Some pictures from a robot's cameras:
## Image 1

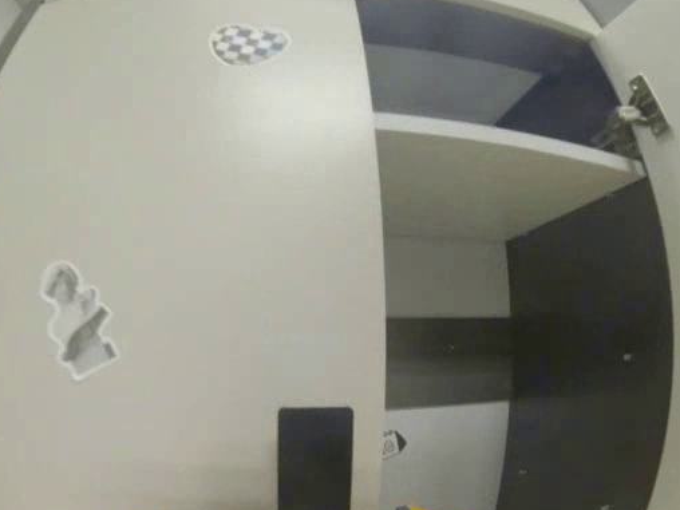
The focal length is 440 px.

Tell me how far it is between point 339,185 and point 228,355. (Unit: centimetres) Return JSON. {"answer_cm": 11}
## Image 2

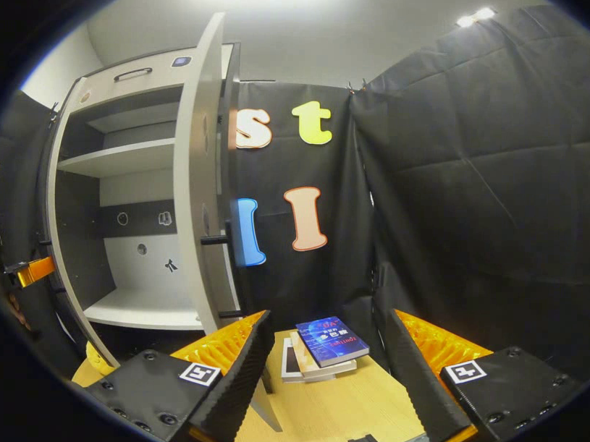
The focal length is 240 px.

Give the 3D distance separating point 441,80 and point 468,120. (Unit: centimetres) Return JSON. {"answer_cm": 21}
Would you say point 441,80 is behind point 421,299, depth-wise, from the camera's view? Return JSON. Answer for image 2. {"answer": false}
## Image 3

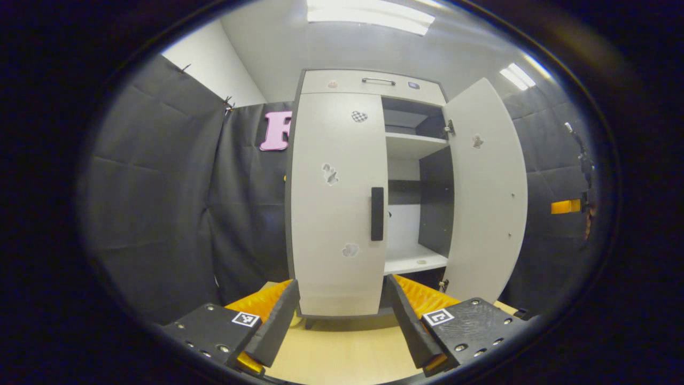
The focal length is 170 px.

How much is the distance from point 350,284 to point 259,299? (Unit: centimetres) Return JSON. {"answer_cm": 40}
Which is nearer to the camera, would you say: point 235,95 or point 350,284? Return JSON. {"answer": "point 350,284"}
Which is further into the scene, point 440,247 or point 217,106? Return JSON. {"answer": "point 217,106"}
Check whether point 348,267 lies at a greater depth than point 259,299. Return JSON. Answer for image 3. {"answer": true}
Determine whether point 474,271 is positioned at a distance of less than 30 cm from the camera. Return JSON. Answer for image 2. {"answer": false}
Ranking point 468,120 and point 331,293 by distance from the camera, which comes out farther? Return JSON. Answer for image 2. {"answer": "point 331,293"}
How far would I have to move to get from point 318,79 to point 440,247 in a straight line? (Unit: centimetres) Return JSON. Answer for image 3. {"answer_cm": 82}
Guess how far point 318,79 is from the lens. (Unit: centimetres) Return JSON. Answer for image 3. {"answer_cm": 45}
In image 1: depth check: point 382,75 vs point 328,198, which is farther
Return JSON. {"answer": "point 382,75"}
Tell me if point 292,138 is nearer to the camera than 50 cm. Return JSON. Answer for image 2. {"answer": false}
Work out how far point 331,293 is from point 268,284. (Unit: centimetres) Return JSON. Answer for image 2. {"answer_cm": 33}
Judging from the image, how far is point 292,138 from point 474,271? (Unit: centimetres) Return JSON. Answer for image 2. {"answer_cm": 97}
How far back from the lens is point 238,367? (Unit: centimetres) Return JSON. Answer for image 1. {"answer_cm": 18}
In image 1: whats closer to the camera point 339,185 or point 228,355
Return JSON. {"answer": "point 228,355"}
